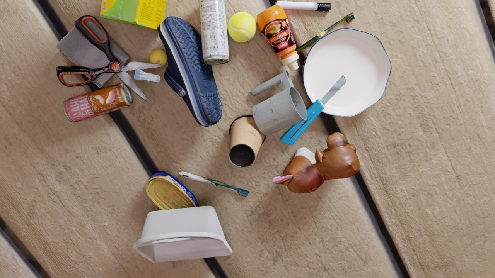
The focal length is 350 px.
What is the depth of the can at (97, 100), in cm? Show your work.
Edge pixels: (63, 112), (131, 92)
Real size across the view ≈ 16.4 cm
Size in the image = √((131 − 63)² + (112 − 92)²) = 71 px
Distance = focal length × real size / size in the image = 350 × 16.4 / 71 = 80.8 cm
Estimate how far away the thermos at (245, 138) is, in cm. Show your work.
Edge pixels: (247, 114), (247, 166)
Real size across the view ≈ 12.2 cm
Size in the image = 166 − 114 = 52 px
Distance = focal length × real size / size in the image = 350 × 12.2 / 52 = 82.1 cm
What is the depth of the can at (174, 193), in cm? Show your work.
Edge pixels: (155, 172), (191, 207)
Real size across the view ≈ 12.7 cm
Size in the image = √((191 − 155)² + (207 − 172)²) = 50 px
Distance = focal length × real size / size in the image = 350 × 12.7 / 50 = 88.9 cm
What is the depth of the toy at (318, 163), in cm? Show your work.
Edge pixels: (273, 182), (355, 146)
Real size across the view ≈ 21.8 cm
Size in the image = √((355 − 273)² + (182 − 146)²) = 90 px
Distance = focal length × real size / size in the image = 350 × 21.8 / 90 = 84.8 cm
